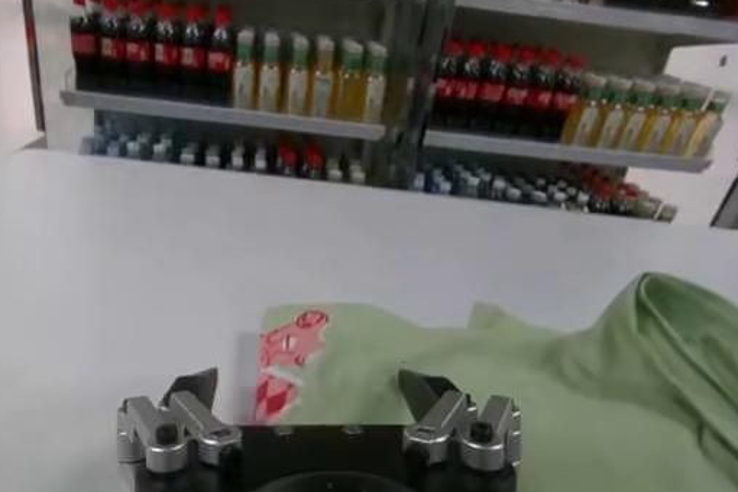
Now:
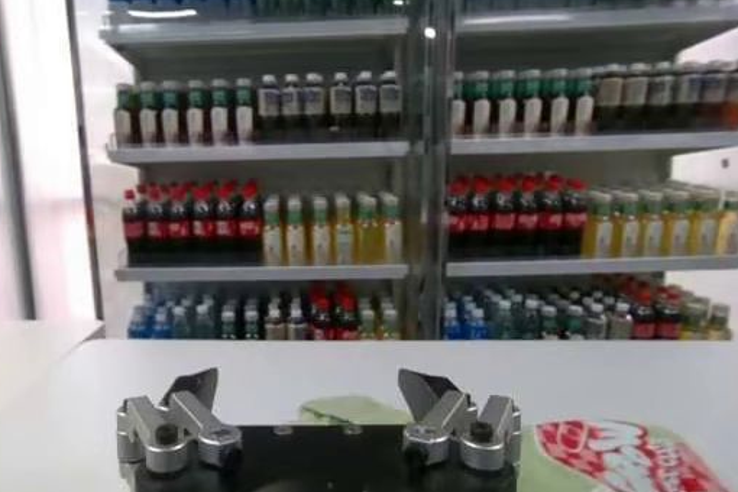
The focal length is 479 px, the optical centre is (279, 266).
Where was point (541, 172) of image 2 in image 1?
[541, 45]
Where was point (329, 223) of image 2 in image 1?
[308, 68]
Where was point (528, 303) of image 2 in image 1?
[496, 183]
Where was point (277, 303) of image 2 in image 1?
[240, 151]
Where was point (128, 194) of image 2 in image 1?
[77, 0]
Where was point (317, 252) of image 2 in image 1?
[291, 99]
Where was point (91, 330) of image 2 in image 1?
[31, 140]
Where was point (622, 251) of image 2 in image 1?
[599, 141]
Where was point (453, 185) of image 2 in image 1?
[448, 44]
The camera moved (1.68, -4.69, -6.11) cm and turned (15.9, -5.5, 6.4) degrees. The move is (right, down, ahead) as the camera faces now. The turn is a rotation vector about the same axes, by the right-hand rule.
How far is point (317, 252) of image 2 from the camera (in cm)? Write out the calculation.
Same point in image 1: (291, 99)
Lens distortion: small
Without the rotation = (291, 99) rotated by (-15.9, 5.5, -6.4) degrees = (325, 235)
Disparity in y = 235 - 252 = -17 px
Pixels from centre = 235 - 266 = -31 px
Depth = (focal length * move down - pixels from centre * move ahead) / disparity = (479 * (-4.69) - (-31) * (-6.11)) / (-17) = (-2246.51 - 189.41) / (-17) = -2435.92 / (-17) = 143.3 cm
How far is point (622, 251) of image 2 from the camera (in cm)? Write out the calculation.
Same point in image 1: (599, 141)
Lens distortion: small
Without the rotation = (599, 141) rotated by (-15.9, 5.5, -6.4) degrees = (644, 235)
Disparity in x = 644 - 622 = 22 px
Pixels from centre = 644 - 279 = 365 px
Depth = (focal length * move right - pixels from centre * move ahead) / disparity = (479 * 1.68 - 365 * (-6.11)) / 22 = (804.72 - (-2230.15)) / 22 = 3034.87 / 22 = 137.9 cm
